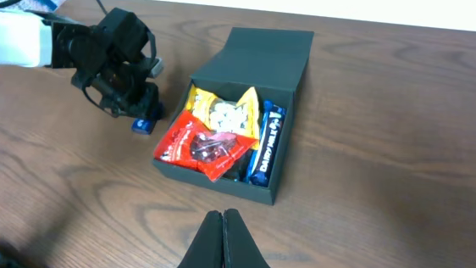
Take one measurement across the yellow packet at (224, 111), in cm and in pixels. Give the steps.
Physical size: about 13.2 cm
Edges: (189, 110), (258, 113)
Size in the image = sqrt((258 - 189)^2 + (113 - 110)^2) = 69 px
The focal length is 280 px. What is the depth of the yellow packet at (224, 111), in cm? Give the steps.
Distance = focal length * physical size / size in the image = 280 * 13.2 / 69 = 53.6 cm
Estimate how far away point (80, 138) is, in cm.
61.6
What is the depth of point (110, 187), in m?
0.534
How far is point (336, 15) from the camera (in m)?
0.649
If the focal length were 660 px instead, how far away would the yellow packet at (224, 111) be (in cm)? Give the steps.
Distance = focal length * physical size / size in the image = 660 * 13.2 / 69 = 126.3 cm
